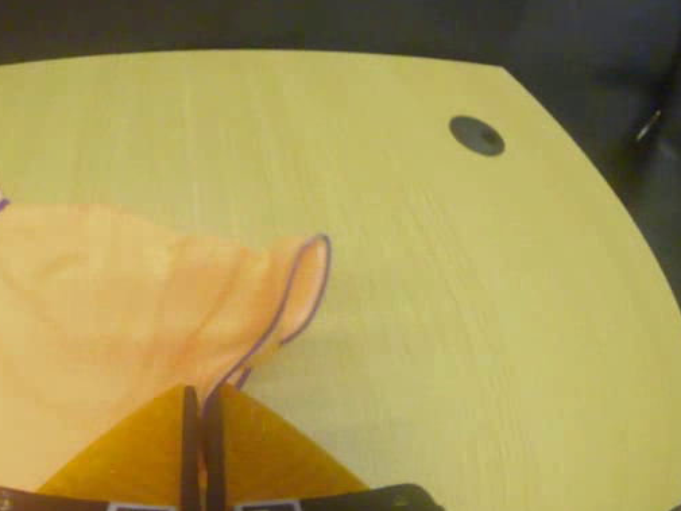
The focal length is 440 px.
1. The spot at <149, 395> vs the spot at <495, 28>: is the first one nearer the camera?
yep
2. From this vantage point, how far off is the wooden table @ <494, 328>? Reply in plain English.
The wooden table @ <494, 328> sits about 0.252 metres away.
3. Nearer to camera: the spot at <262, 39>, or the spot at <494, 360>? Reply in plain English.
That would be the spot at <494, 360>.
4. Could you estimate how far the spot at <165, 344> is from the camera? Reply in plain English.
I'd say 0.197 metres.
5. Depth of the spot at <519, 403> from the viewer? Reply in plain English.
Looks like 0.225 metres.
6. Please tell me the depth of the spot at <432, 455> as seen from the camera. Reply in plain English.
0.198 metres from the camera.
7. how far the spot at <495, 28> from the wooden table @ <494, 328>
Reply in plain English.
~0.408 metres
